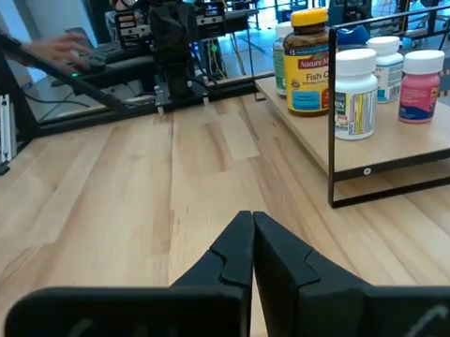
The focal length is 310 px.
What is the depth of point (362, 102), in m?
0.330
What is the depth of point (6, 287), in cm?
30.7
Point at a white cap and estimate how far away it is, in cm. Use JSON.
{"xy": [425, 61], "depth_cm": 32.8}
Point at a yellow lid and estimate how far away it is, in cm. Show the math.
Location: (309, 17)
Endpoints: (290, 19), (327, 14)
Size in the image = √((327 − 290)² + (19 − 14)²) = 37 px
True size ≈ 4.6 cm
Distance = focal length × true size / size in the image = 310 × 4.6 / 37 = 38.5 cm
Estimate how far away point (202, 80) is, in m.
0.749
